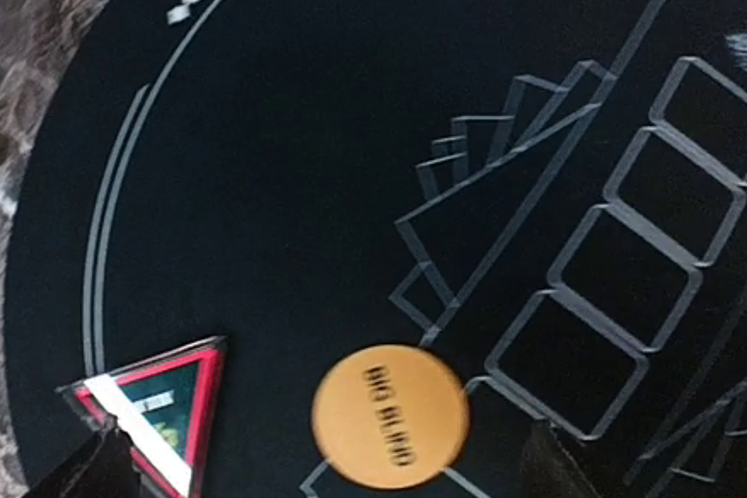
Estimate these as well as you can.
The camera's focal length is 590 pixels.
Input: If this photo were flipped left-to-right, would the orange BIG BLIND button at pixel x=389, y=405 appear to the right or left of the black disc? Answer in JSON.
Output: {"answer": "right"}
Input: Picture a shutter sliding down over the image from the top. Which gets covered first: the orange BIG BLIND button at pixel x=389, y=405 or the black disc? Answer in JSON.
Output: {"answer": "the black disc"}
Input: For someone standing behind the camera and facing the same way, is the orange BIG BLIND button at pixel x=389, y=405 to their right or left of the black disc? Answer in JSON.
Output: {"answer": "left"}
